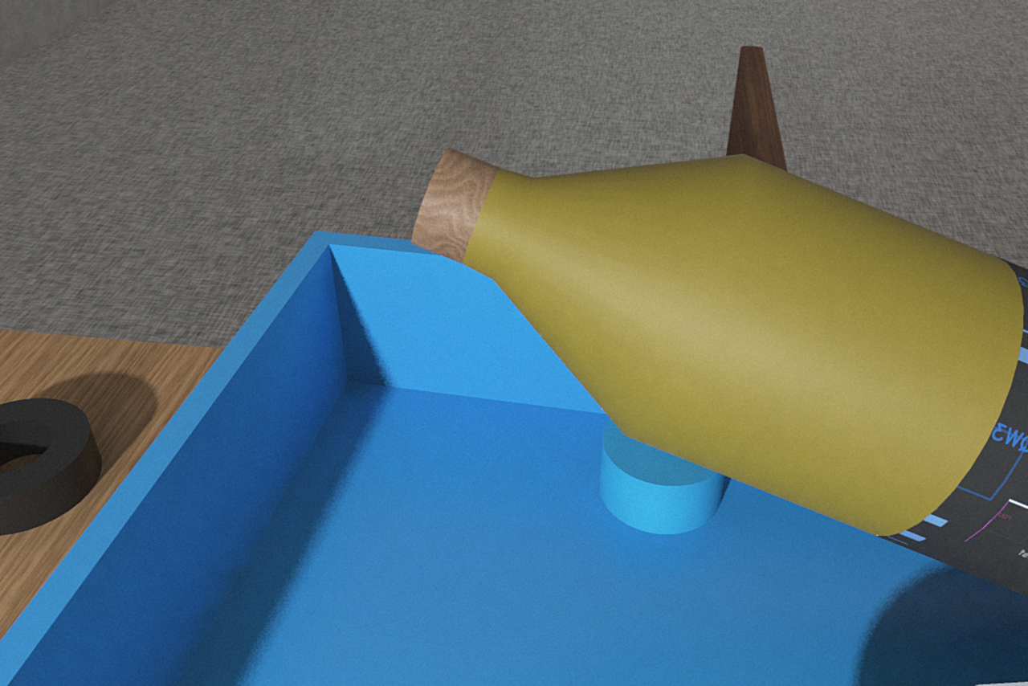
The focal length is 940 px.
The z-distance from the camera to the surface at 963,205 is 256 cm.
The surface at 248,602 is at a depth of 33 cm.
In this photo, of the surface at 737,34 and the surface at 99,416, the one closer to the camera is the surface at 99,416.
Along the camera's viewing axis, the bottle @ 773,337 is 23 cm out.
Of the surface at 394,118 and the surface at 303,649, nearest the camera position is the surface at 303,649.
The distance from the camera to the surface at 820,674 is 31 cm.
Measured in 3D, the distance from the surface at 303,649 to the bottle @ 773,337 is 19 cm.
